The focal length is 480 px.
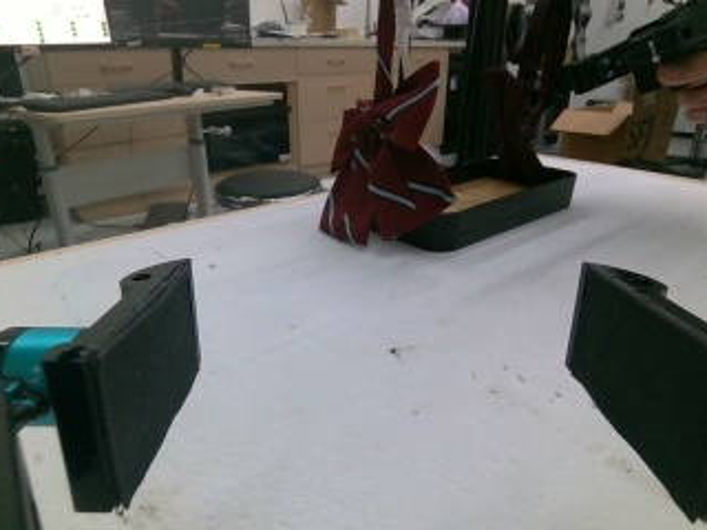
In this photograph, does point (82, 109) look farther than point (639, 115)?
No

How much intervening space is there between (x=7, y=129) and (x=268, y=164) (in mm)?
1304

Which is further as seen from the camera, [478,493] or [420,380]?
[420,380]

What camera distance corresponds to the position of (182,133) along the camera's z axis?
2360 millimetres

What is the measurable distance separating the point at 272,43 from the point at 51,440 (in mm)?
2683

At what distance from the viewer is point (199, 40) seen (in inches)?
68.52

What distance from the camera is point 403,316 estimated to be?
10.56 inches

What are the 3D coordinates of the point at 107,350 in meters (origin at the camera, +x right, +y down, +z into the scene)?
(-0.035, 0.012, 0.067)

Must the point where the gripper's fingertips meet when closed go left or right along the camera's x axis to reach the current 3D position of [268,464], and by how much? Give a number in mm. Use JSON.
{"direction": "left", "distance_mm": 36}

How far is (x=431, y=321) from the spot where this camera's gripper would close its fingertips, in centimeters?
15.6

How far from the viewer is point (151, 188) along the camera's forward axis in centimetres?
185.2

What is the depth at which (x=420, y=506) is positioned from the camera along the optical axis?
0.156 m

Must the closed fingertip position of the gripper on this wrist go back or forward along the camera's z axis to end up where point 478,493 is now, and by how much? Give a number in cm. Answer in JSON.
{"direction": "forward", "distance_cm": 4.8}

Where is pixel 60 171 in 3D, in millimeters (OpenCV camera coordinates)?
(-978, -314, 1557)

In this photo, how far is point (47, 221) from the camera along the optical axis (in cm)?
231.2

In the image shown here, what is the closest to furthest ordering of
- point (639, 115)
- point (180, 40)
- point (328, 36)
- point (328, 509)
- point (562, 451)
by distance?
point (328, 509) < point (562, 451) < point (180, 40) < point (639, 115) < point (328, 36)

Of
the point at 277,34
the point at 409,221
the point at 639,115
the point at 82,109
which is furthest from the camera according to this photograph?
the point at 277,34

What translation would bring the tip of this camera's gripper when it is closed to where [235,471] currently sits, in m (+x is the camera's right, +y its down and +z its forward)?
(-0.047, 0.066, 0.054)

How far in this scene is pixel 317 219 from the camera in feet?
1.367

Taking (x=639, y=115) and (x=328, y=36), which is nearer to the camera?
(x=639, y=115)

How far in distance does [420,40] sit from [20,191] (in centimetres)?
257.9

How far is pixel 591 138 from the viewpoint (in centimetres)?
207.8

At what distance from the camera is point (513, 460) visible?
175 millimetres

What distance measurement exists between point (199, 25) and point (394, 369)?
1.855m

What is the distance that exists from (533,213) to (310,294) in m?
0.225

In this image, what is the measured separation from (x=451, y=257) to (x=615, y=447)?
0.181 metres

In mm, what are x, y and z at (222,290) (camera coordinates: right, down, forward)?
(-82, 16, 295)
